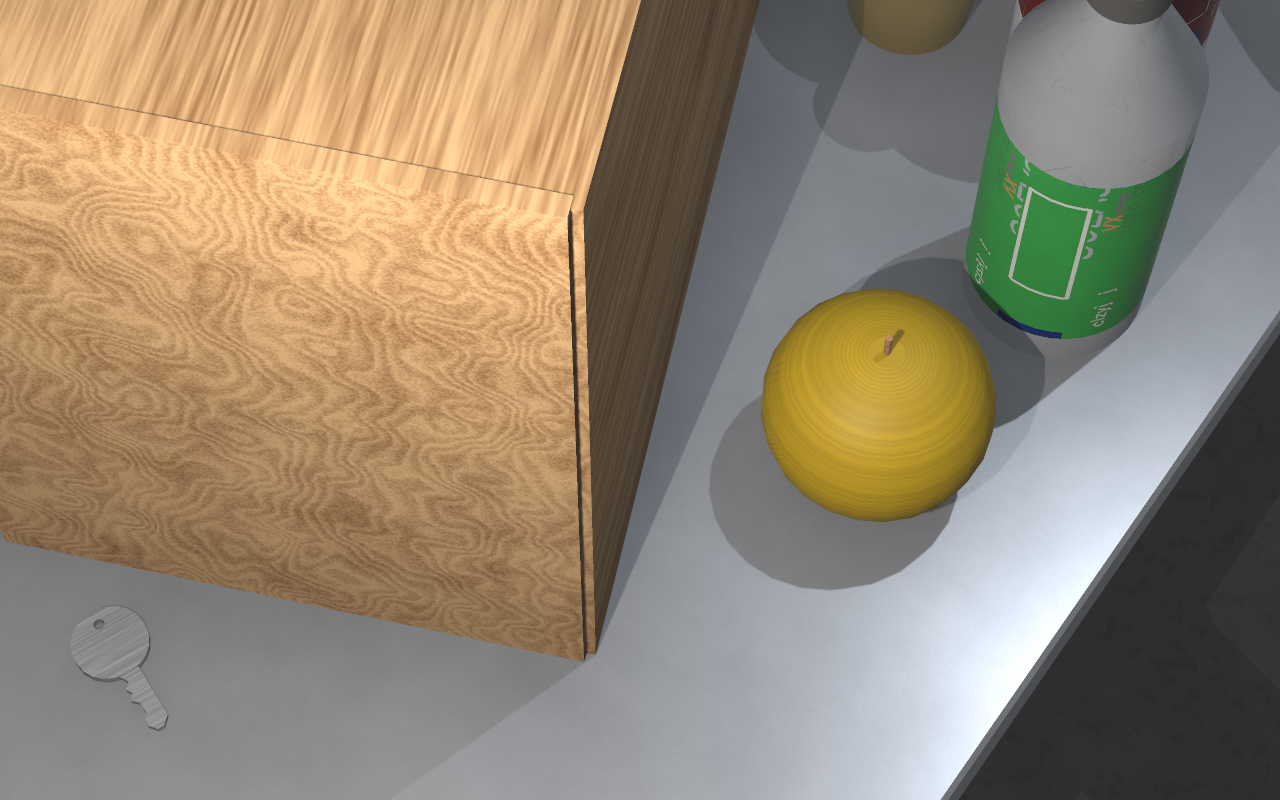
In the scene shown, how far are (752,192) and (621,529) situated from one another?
0.163m

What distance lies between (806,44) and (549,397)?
0.345m

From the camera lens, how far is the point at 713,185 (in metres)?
1.109

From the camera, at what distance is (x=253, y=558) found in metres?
0.999

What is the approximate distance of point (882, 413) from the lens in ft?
3.214

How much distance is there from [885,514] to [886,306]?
0.241 ft

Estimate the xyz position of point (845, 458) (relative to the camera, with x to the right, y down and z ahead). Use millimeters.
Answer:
(71, 20, 986)

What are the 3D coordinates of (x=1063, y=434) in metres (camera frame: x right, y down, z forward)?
(0.158, 0.013, 1.058)

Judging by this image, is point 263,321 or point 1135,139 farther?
point 1135,139

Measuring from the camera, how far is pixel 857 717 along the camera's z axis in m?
1.005

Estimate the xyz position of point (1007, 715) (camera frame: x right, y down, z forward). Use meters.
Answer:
(0.131, 0.112, 1.010)

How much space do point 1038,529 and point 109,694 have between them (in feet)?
1.116

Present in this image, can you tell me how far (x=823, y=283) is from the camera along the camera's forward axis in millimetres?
1088

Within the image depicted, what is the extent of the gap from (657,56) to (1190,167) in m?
0.341

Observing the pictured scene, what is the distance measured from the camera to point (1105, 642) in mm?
1713

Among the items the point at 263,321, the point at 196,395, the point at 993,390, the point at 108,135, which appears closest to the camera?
the point at 108,135

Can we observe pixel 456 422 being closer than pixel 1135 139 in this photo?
Yes

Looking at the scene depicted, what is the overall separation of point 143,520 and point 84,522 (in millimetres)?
27

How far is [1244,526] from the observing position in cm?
175.0

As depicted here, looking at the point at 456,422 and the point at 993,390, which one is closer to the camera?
the point at 456,422

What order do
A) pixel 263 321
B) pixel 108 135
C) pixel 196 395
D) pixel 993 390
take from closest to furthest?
pixel 108 135
pixel 263 321
pixel 196 395
pixel 993 390

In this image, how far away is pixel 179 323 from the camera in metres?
0.852

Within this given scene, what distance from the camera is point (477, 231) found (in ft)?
2.510
